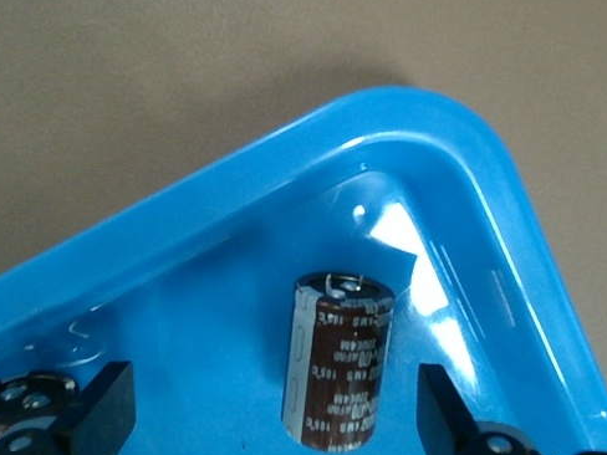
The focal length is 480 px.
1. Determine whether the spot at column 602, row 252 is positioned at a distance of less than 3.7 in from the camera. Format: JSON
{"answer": false}
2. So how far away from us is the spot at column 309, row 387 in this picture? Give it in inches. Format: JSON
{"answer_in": 5.6}
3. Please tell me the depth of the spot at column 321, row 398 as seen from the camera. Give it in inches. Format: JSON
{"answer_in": 5.5}
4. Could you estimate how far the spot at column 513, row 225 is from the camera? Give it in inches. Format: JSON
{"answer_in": 5.1}
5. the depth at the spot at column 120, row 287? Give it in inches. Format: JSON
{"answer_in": 5.6}
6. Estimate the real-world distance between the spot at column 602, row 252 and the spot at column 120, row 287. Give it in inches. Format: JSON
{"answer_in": 6.3}
